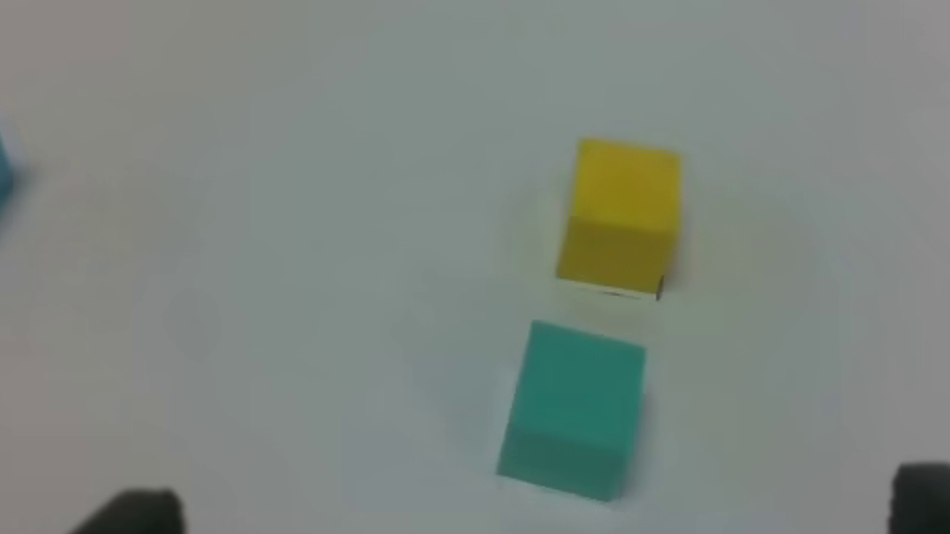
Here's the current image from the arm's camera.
The teal-green cube at x=573, y=407: how wide?
Answer:
0.041 meters.
What distance is there between the teal-green cube at x=573, y=407 and the yellow cube at x=621, y=211?
Answer:
0.085 meters.
What's the depth of the teal-green cube at x=573, y=407 in this frame?
Answer:
0.357 meters.
How far away from the viewer does the yellow cube at x=621, y=211 sit?
Answer:
0.408 meters.
